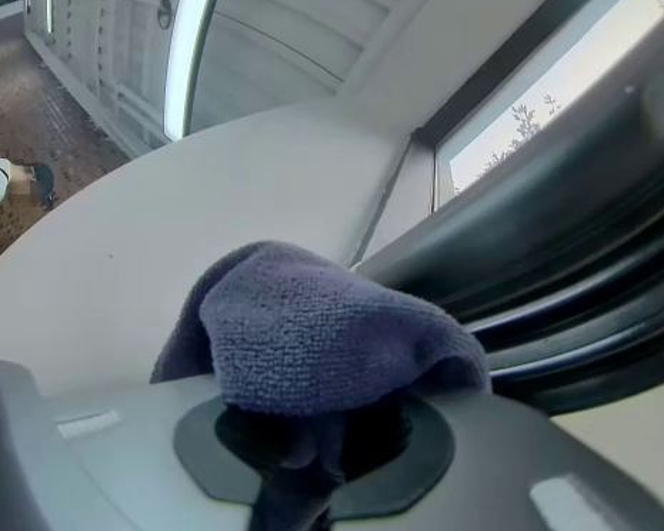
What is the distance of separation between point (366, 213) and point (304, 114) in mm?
269

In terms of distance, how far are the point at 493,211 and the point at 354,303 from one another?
6.9 centimetres

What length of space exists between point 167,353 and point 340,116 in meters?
0.603

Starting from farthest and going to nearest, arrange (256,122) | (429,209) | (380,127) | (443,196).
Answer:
(380,127), (443,196), (429,209), (256,122)

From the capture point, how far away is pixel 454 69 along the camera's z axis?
530 mm

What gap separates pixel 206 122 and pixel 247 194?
5.767 feet

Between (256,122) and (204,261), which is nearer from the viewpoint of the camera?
(204,261)

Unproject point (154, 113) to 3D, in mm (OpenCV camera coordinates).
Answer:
(-1361, -1164, 1138)

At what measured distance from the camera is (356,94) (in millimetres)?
748

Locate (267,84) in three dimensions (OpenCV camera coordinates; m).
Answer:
(-0.379, -1.088, 1.027)

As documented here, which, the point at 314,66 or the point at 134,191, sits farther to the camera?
the point at 314,66

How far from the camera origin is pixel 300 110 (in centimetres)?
39.9

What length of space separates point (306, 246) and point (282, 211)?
0.052m

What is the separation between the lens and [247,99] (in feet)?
3.695

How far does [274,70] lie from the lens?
952 millimetres

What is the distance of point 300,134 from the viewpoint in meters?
0.351

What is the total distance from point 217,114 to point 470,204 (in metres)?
1.847

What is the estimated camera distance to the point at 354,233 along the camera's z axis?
30.2 cm

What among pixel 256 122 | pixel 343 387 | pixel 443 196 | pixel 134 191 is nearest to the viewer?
pixel 343 387

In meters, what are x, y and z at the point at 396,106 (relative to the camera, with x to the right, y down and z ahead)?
(0.258, -0.618, 0.708)

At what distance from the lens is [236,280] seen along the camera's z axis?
7.2 centimetres

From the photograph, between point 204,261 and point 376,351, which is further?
point 204,261

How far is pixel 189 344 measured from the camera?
8.0 cm
